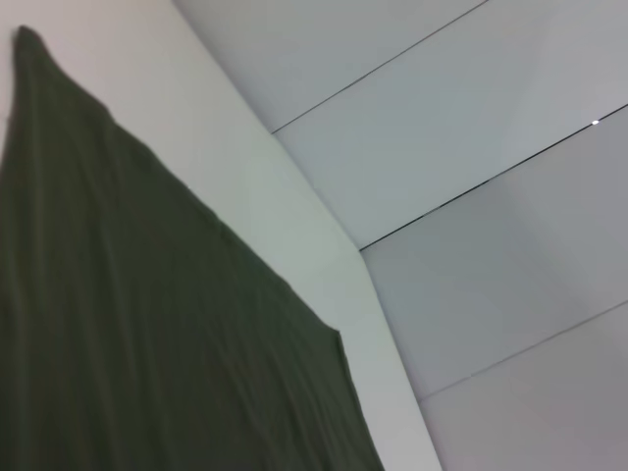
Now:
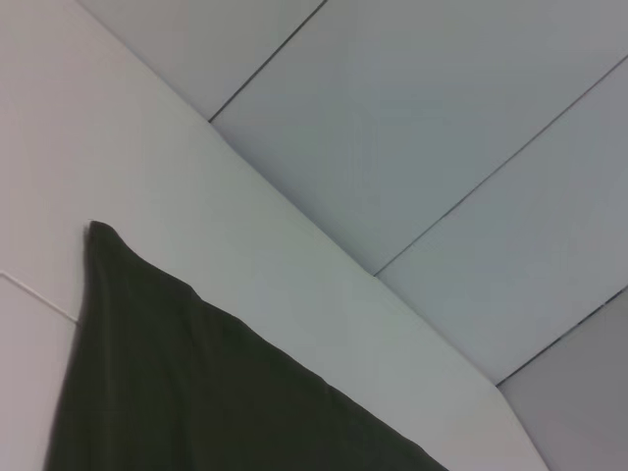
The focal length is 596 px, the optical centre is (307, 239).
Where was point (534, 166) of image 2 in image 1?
[434, 58]
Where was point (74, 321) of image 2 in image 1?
[5, 118]
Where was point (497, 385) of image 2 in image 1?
[360, 249]
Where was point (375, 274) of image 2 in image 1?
[273, 132]
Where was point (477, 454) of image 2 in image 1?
[331, 298]
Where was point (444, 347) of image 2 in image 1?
[321, 210]
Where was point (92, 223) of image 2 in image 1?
[21, 28]
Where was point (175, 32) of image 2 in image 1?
out of view
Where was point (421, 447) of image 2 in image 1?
[287, 283]
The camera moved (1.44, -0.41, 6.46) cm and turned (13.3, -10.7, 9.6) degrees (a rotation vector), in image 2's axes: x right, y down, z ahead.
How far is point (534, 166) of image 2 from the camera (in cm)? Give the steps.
Match in image 1: (434, 58)
Lens distortion: small
Corrected for the turn = (434, 58) rotated by (-13.3, 10.7, -9.6) degrees = (526, 168)
Shift in x = 526 - 534 = -8 px, too small to triangulate
Depth by eye ≈ 95.4 cm
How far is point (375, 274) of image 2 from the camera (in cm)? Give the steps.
Match in image 1: (273, 132)
Lens distortion: small
Corrected for the turn = (273, 132) rotated by (-13.3, 10.7, -9.6) degrees = (379, 269)
Shift in y = 269 - 274 = -5 px, too small to triangulate
Depth by eye ≈ 101.0 cm
